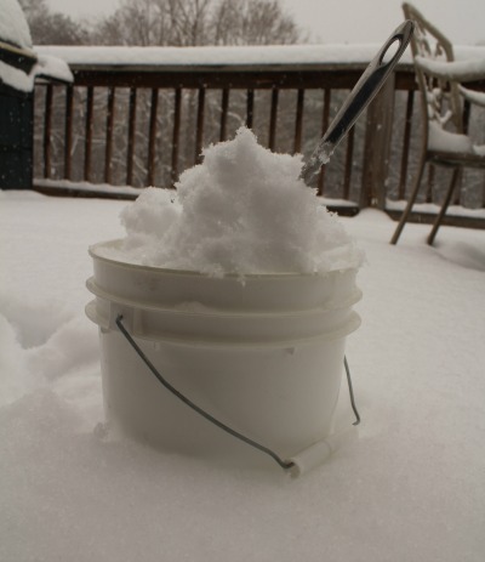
The image puts the spot at pixel x=246, y=373 at a depth of 29.7in.
In this image, the depth of the scoop handle at x=358, y=100 is roughly 29.4in.
The scene depth at the bucket handle at x=211, y=416 is 29.5in.
Seen from the camera, the white plastic bucket at x=222, y=355 lies at a depth of 29.5in.
The Euclidean distance from the spot at pixel x=197, y=227 to the white plastic bucket at x=222, y=355 measures 4.6in.
A string stretched from the bucket lip at x=220, y=311 to the bucket handle at x=211, y=416 would measure 3.8in.
The depth of the bucket lip at x=220, y=311 is 28.7in.
